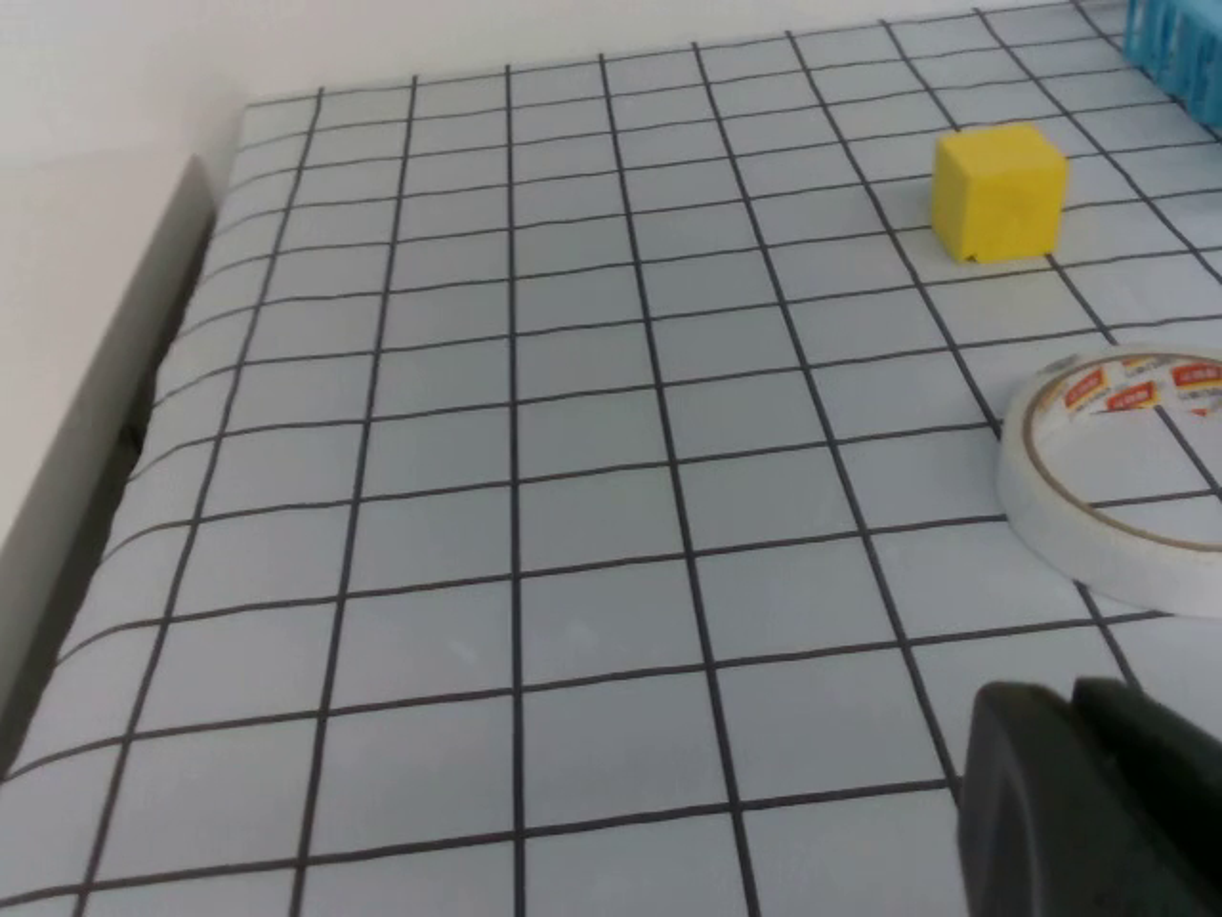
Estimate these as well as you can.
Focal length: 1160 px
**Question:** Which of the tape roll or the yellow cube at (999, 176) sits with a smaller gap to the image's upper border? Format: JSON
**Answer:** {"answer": "the yellow cube"}

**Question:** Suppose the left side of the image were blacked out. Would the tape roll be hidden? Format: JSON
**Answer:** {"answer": "no"}

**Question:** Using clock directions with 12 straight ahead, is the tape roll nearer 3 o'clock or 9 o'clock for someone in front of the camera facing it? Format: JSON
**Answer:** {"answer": "9 o'clock"}

